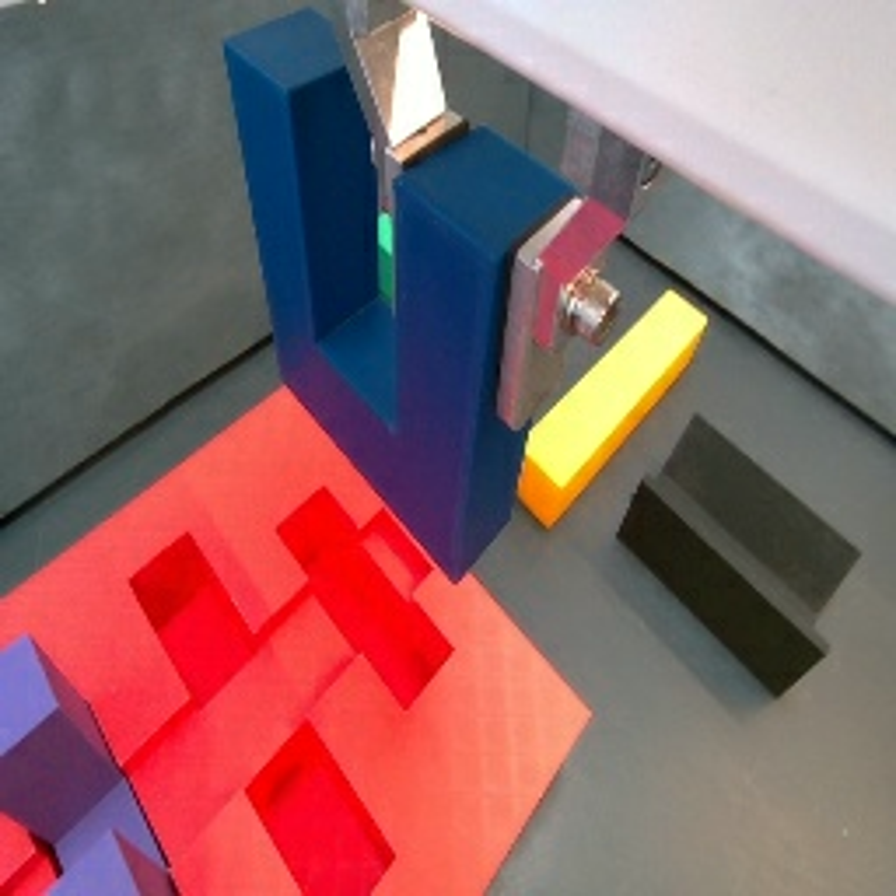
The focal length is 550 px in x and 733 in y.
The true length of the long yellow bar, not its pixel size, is 0.200 meters.
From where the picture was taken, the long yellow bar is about 0.375 meters away.
